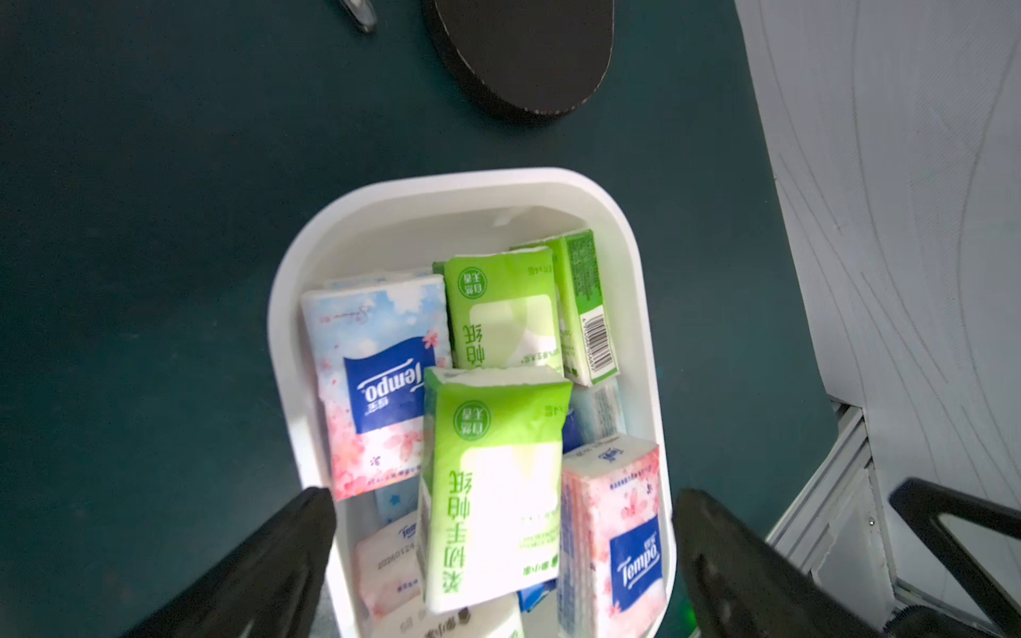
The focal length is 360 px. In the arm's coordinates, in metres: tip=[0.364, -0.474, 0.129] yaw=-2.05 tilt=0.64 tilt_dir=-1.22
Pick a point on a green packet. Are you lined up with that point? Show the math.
Green packet: at (491, 486)
Going straight down, the gripper lands at: (471, 472)
Error right in the image ≈ 0.007 m
Error up in the image ≈ -0.007 m
Image right, in the arm's axes = (cos(yaw), sin(yaw)) = (cos(-2.05), sin(-2.05)) = (-0.461, -0.887)
Image up, in the arm's axes = (-sin(yaw), cos(yaw)) = (0.887, -0.461)
Move = error right * image right + error up * image up = 0.007 * (-0.461, -0.887) + (-0.007) * (0.887, -0.461) = (-0.009, -0.003) m
Goal = tip + move = (0.364, -0.474) + (-0.009, -0.003) = (0.355, -0.477) m
Length of the move = sqrt((-0.009)^2 + (-0.003)^2) = 0.009 m
Lined up (within 0.02 m)? 0.009 < 0.02, so yes
